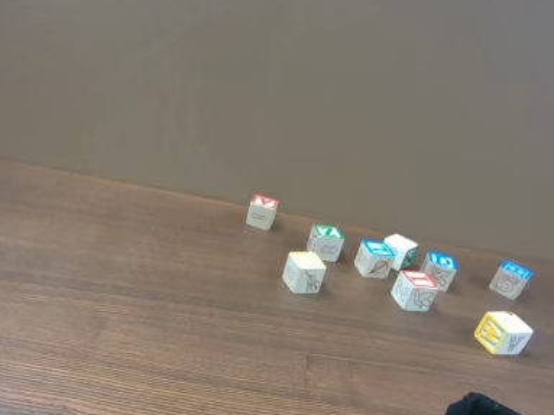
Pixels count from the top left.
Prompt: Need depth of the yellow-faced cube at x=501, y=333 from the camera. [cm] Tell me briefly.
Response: The yellow-faced cube at x=501, y=333 appears at a camera distance of 42.7 centimeters.

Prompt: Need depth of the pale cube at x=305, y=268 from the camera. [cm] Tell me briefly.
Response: The pale cube at x=305, y=268 appears at a camera distance of 45.3 centimeters.

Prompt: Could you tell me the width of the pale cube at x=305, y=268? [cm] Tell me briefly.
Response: To grasp the pale cube at x=305, y=268, the gripper must open about 4.0 centimeters.

